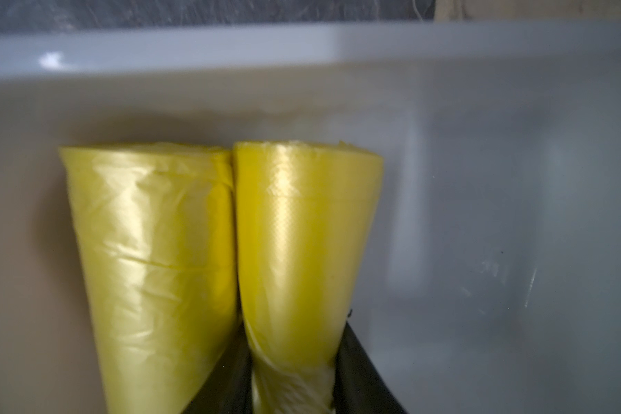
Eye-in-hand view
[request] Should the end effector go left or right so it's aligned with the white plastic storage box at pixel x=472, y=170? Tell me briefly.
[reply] My answer: right.
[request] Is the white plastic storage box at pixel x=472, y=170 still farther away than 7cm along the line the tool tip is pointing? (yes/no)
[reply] no
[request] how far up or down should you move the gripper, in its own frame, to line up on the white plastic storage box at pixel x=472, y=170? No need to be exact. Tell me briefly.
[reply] The white plastic storage box at pixel x=472, y=170 is 5cm up.
